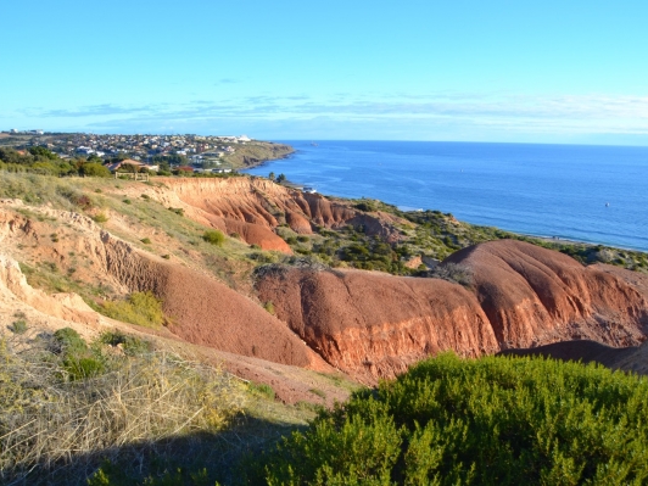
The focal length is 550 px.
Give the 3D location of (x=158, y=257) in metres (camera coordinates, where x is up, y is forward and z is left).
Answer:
(-0.67, 25.33, 7.57)

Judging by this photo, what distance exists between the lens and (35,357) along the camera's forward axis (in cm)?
954

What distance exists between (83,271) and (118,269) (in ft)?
4.75

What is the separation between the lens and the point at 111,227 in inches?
1121

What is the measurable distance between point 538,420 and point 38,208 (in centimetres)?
2322

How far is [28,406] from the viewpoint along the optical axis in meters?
8.27

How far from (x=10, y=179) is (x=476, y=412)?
27655 millimetres

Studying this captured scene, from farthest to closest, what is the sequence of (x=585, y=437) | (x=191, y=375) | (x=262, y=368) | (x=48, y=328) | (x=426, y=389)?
(x=262, y=368), (x=48, y=328), (x=191, y=375), (x=426, y=389), (x=585, y=437)

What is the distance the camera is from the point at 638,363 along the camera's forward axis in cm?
2415

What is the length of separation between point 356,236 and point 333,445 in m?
56.0

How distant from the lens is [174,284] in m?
23.2

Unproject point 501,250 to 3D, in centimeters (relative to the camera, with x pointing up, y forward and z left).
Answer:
(-53, 3932, -1282)

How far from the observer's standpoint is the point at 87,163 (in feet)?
170

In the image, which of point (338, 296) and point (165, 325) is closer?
point (165, 325)

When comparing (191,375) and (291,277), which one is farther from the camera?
(291,277)

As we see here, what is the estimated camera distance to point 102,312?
19.8 metres

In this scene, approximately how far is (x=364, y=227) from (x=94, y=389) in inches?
2378

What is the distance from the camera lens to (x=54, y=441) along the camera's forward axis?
312 inches

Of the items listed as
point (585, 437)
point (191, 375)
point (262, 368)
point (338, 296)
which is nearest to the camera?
point (585, 437)

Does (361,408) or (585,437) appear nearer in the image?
(585,437)

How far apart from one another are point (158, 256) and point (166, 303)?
414cm

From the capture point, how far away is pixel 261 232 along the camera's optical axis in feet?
157

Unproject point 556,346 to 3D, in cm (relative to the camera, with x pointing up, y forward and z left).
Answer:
(-590, 3087, -1321)
